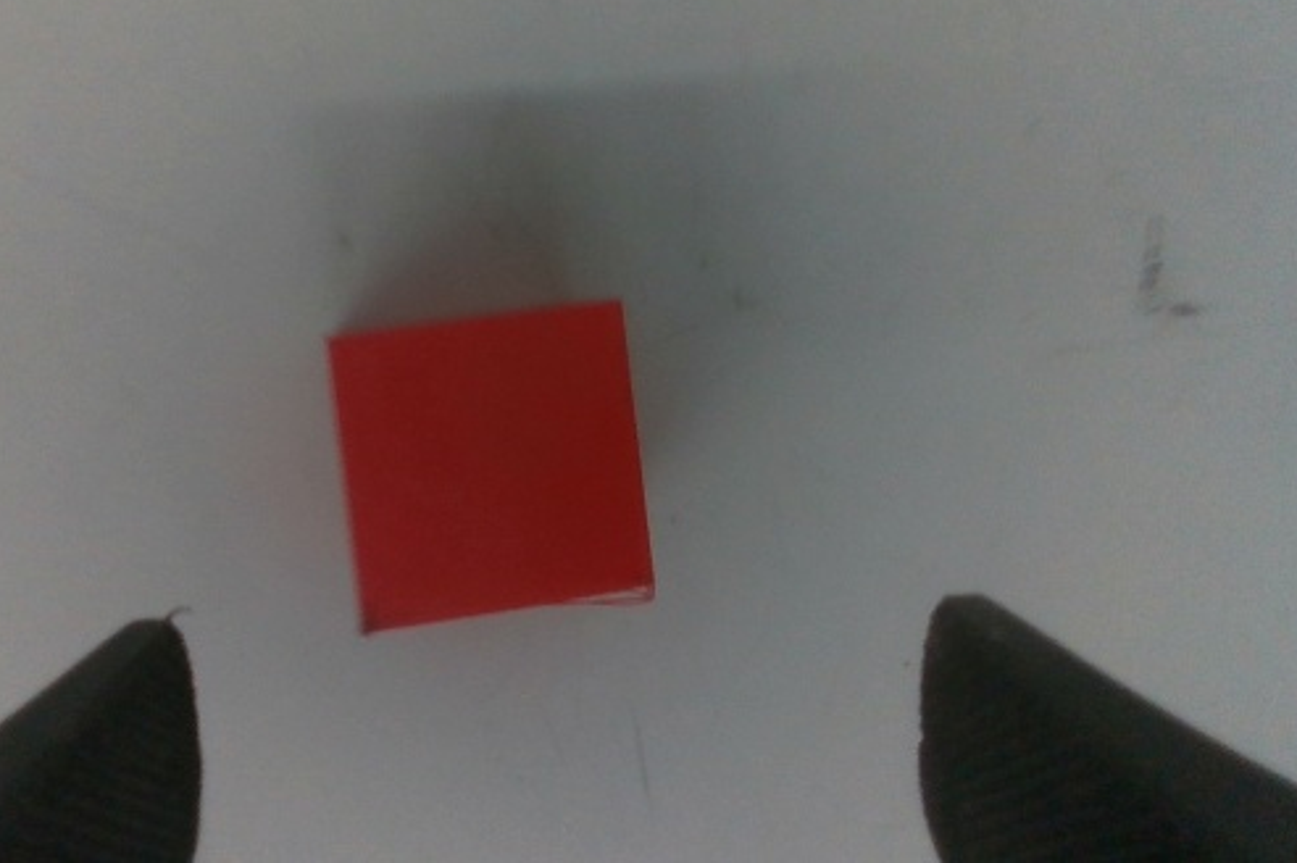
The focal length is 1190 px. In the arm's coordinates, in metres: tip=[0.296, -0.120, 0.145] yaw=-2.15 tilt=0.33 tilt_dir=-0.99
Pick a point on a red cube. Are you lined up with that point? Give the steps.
Red cube: at (490, 467)
Going straight down, the gripper lands at: (493, 533)
Error right in the picture ≈ 0.000 m
Error up in the picture ≈ 0.011 m
Picture right, in the arm's axes = (cos(yaw), sin(yaw)) = (cos(-2.15), sin(-2.15)) = (-0.547, -0.837)
Picture up, in the arm's axes = (-sin(yaw), cos(yaw)) = (0.837, -0.547)
Move = error right · picture right + error up · picture up = 0.000 · (-0.547, -0.837) + 0.011 · (0.837, -0.547) = (0.009, -0.006) m
Target = tip + move = (0.296, -0.120) + (0.009, -0.006) = (0.305, -0.126) m
Distance to move = √(0.009² + (-0.006)²) = 0.011 m
Lined up (within 0.02 m)? 0.011 < 0.02, so yes
